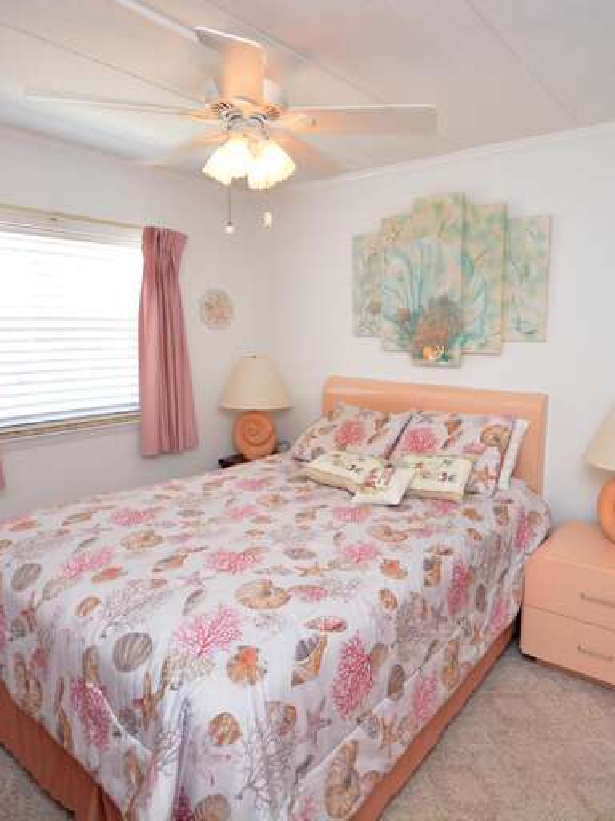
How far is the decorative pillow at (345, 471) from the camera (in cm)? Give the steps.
Endpoints: (306, 462), (384, 480)
Real size ≈ 46.1 cm
Apparent size = √((384 - 306)² + (480 - 462)²) = 80 px
Focal length ≈ 510 px
Distance from the camera = focal length × real size / apparent size = 510 × 46.1 / 80 = 293.9 cm
